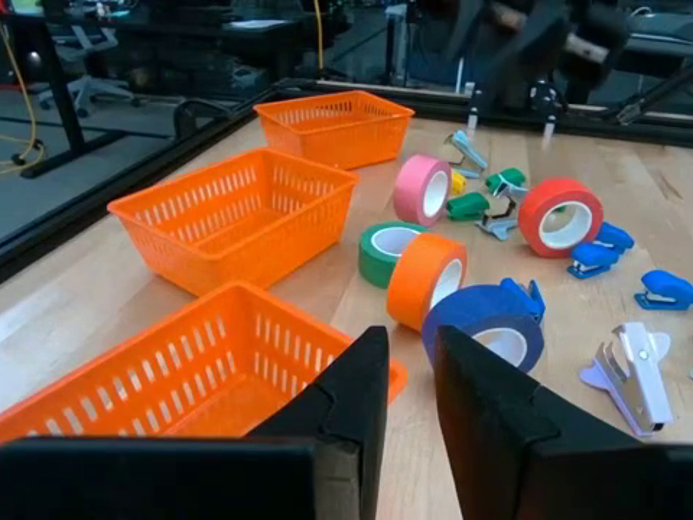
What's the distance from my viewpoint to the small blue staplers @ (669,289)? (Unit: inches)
12.4 in
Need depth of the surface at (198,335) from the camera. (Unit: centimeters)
23.9 cm
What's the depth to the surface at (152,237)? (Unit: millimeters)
307 mm
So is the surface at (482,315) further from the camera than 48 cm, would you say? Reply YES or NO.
NO
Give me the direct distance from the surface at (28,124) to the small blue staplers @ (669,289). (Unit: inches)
152.0 in
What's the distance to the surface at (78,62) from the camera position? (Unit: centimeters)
353.4 cm
